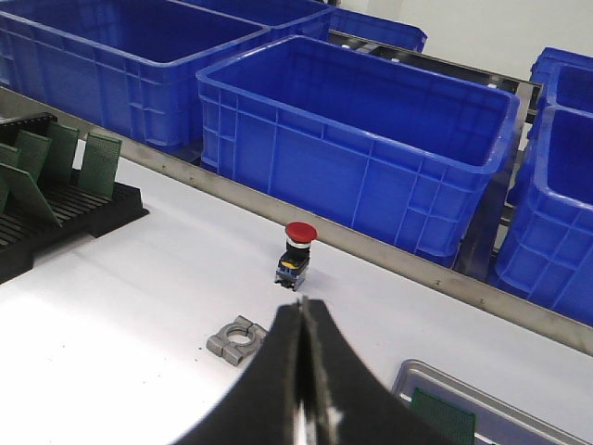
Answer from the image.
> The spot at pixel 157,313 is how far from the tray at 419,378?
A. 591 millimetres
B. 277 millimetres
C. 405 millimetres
B
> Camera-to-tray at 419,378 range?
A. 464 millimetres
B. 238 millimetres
A
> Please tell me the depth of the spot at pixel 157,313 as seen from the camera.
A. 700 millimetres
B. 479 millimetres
B
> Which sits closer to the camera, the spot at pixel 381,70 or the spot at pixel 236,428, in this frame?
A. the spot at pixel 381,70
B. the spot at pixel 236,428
B
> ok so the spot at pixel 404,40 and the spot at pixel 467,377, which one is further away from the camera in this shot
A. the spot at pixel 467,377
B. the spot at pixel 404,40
B
